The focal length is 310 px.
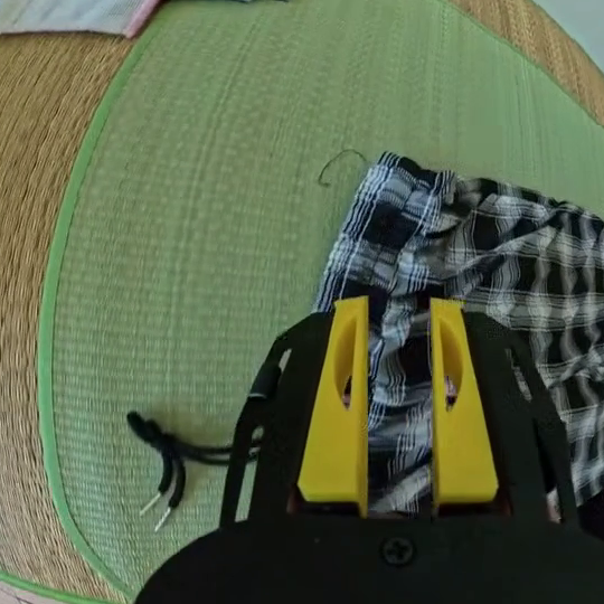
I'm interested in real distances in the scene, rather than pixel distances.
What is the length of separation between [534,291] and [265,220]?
0.792 ft

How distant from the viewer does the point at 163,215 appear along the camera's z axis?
0.178 meters

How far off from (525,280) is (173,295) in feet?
0.905

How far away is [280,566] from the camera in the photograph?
4.6 cm

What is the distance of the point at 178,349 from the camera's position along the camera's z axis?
0.173 metres

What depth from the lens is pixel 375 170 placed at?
7.02 inches

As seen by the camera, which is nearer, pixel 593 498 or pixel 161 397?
pixel 161 397

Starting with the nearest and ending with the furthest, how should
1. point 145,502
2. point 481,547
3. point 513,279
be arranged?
point 481,547
point 145,502
point 513,279

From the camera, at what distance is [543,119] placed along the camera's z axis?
10.62 inches

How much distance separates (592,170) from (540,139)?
142 millimetres

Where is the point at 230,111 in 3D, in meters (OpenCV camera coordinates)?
(-0.054, -0.123, 0.190)

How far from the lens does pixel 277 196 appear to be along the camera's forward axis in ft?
0.635

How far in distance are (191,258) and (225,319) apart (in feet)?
0.128

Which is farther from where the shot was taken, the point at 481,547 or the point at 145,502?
the point at 145,502

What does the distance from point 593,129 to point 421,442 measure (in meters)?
0.554

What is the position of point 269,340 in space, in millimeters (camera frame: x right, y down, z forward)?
(-20, 22, 185)

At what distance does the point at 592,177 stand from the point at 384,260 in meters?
0.401

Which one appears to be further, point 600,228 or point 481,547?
point 600,228

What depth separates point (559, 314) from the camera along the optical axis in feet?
0.801

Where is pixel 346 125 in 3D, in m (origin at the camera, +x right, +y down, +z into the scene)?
(0.025, -0.127, 0.207)

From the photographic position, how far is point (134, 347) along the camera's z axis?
0.168m

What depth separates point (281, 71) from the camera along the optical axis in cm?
19.9

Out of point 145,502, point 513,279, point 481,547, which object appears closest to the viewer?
point 481,547
